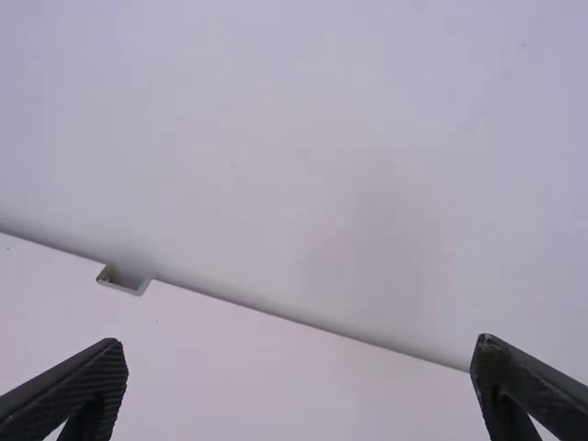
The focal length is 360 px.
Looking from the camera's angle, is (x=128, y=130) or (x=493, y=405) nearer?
(x=493, y=405)

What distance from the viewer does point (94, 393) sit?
3.20 inches

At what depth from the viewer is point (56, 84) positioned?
0.36 metres

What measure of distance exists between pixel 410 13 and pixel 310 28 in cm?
7.6

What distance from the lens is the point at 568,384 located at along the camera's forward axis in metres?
0.07

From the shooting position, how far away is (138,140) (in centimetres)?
38.5

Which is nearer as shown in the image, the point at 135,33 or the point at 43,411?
the point at 43,411

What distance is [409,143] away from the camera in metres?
0.33

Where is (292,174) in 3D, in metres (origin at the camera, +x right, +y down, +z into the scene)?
(-0.003, -0.052, 0.373)

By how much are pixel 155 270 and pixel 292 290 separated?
20.0 centimetres

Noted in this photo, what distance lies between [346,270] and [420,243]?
9.4cm

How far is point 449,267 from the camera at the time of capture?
1.350ft

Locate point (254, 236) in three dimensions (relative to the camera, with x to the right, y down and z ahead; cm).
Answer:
(-5.0, 1.4, 43.9)

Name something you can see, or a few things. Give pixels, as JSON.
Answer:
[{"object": "small grey bracket", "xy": [124, 278]}]

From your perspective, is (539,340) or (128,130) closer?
(128,130)

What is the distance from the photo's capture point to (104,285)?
472 mm

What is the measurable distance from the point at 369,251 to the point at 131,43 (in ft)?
1.04

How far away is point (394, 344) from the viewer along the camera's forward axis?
20.32 inches
